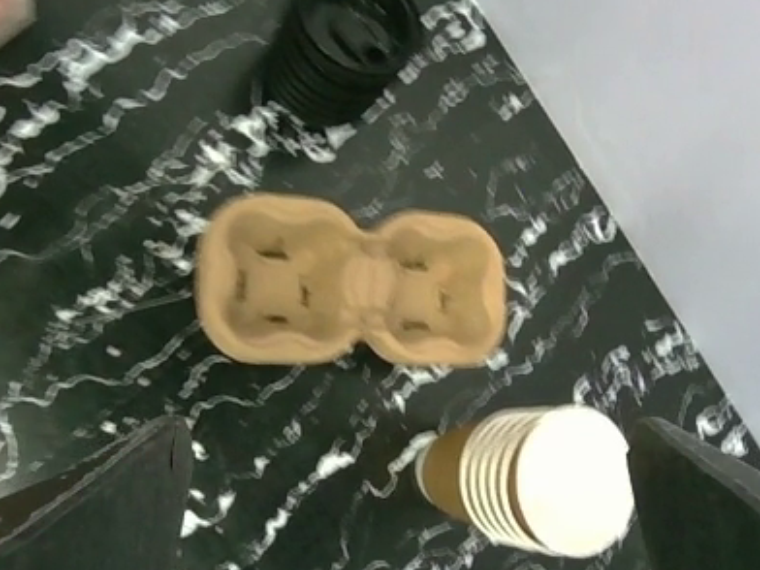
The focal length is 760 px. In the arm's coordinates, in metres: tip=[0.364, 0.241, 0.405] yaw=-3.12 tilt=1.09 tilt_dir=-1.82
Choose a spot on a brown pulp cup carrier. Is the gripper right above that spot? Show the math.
Brown pulp cup carrier: at (299, 284)
Spot straight below the gripper: (142, 448)
Error right in the image ≈ 0.094 m
Error up in the image ≈ 0.113 m
Image right, in the arm's axes = (cos(yaw), sin(yaw)) = (cos(-3.12), sin(-3.12)) = (-1.000, -0.022)
Image up, in the arm's axes = (-sin(yaw), cos(yaw)) = (0.022, -1.000)
Move = error right × image right + error up × image up = 0.094 × (-1.000, -0.022) + 0.113 × (0.022, -1.000) = (-0.092, -0.115) m
New position = tip + move = (0.364, 0.241) + (-0.092, -0.115) = (0.272, 0.126) m
Length of the move = √((-0.092)² + (-0.115)²) = 0.147 m
Lined up (within 0.02 m)? 0.147 ≥ 0.02, so no
